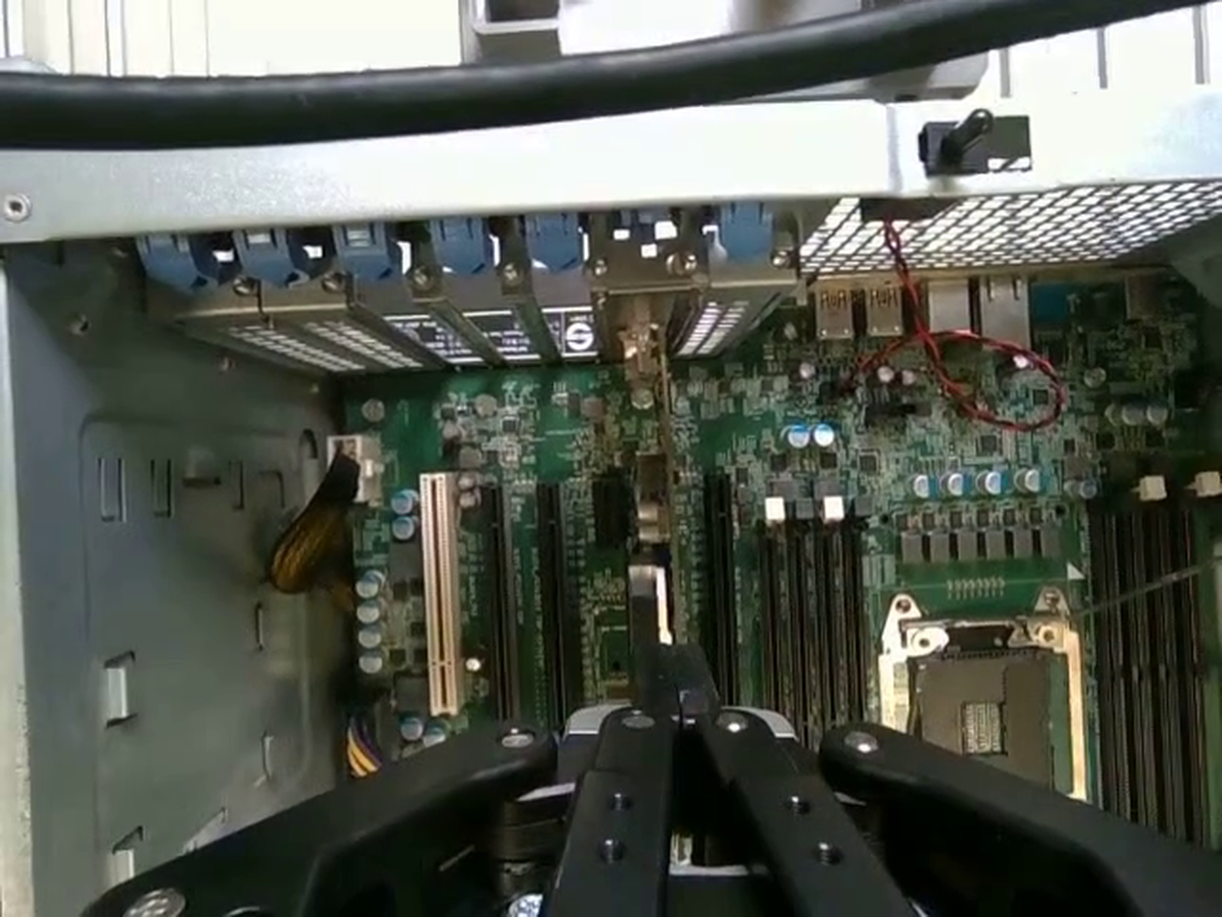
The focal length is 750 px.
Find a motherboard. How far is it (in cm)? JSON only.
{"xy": [909, 564], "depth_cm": 27.9}
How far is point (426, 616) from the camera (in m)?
0.27
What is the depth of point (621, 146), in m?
0.13
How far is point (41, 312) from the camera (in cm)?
13.8
